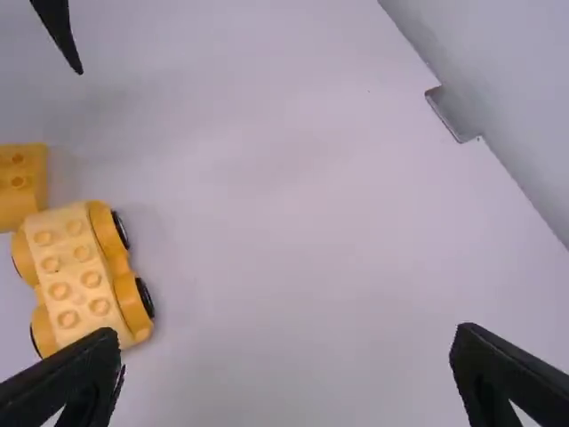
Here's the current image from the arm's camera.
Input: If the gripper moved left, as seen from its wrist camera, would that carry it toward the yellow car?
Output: Yes
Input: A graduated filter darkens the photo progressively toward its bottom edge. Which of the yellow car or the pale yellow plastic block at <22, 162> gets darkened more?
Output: The yellow car
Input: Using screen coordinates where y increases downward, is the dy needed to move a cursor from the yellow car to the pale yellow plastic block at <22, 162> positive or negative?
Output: Negative
